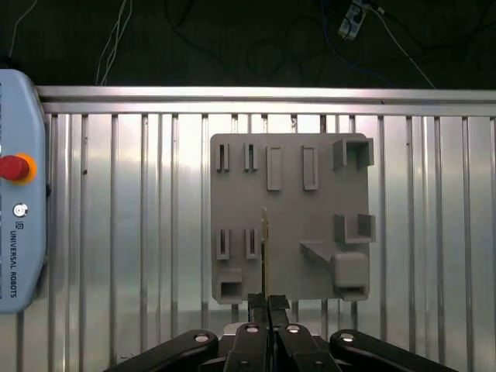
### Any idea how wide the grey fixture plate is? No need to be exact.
Best guess: 0.20 metres.

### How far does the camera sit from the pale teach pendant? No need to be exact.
I'd say 0.36 metres.

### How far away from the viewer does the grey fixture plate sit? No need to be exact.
It's about 0.40 metres away.

